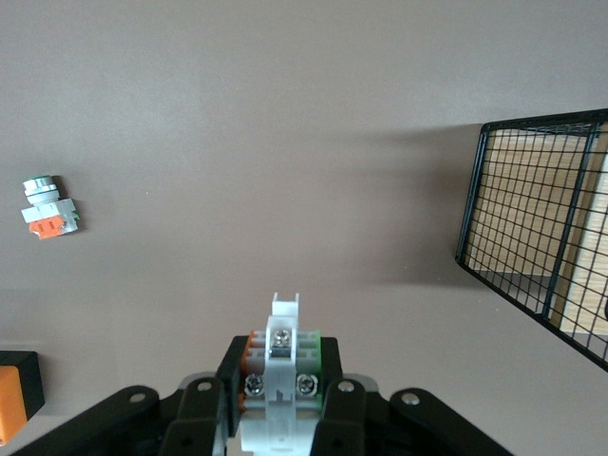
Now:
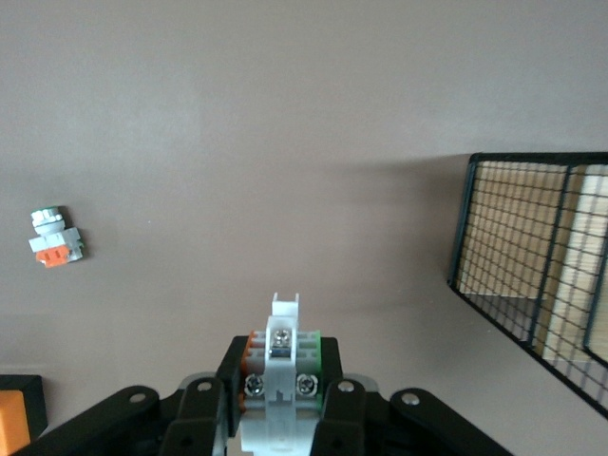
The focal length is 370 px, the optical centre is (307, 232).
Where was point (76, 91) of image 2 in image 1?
[69, 53]
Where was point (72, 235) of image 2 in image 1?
[67, 206]
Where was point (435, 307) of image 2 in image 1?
[443, 284]
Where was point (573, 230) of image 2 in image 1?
[597, 193]
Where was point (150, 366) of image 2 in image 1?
[148, 343]
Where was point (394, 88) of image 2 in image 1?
[404, 53]
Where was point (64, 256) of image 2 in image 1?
[58, 228]
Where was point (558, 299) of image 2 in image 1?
[578, 267]
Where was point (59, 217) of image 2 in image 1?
[53, 186]
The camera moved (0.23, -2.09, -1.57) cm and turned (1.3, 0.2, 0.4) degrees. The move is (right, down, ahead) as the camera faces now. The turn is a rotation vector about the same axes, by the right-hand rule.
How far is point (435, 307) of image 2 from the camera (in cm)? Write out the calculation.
Match in image 1: (443, 284)
Lens distortion: small
Corrected for the turn = (443, 284) rotated by (-1.3, -0.2, -0.4) degrees = (442, 292)
Shift in y = 292 - 307 = -15 px
Pixels from centre = 292 - 232 = 60 px
Depth = (focal length · move down - pixels from centre · move ahead) / shift = (370 · (-2.09) - 60 · (-1.57)) / (-15) = (-773.3 - (-94.2)) / (-15) = -679.1 / (-15) = 45.3 cm
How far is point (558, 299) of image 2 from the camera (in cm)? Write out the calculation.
Match in image 1: (578, 267)
Lens distortion: small
Corrected for the turn = (578, 267) rotated by (-1.3, -0.2, -0.4) degrees = (577, 273)
Shift in y = 273 - 299 = -26 px
Pixels from centre = 273 - 232 = 41 px
Depth = (focal length · move down - pixels from centre · move ahead) / shift = (370 · (-2.09) - 41 · (-1.57)) / (-26) = (-773.3 - (-64.37)) / (-26) = -708.93 / (-26) = 27.3 cm
